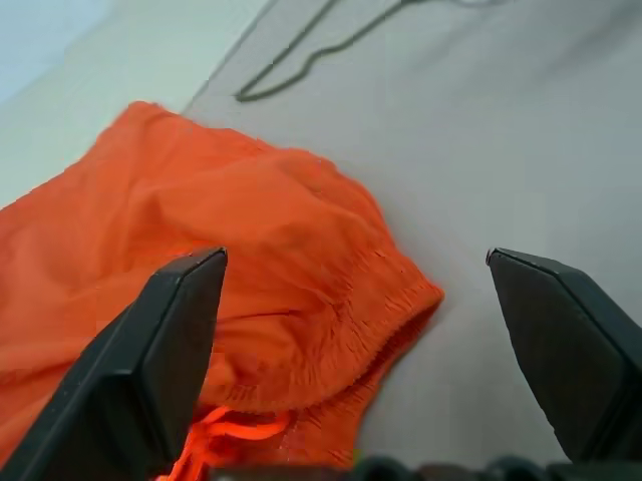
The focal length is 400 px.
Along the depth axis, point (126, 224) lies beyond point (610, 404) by one hundred forty-three millimetres.
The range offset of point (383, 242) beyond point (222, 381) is twenty-six millimetres.
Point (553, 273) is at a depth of eighty millimetres.
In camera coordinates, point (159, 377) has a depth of sixty-five millimetres.
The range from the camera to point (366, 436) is one hundred forty-two millimetres.
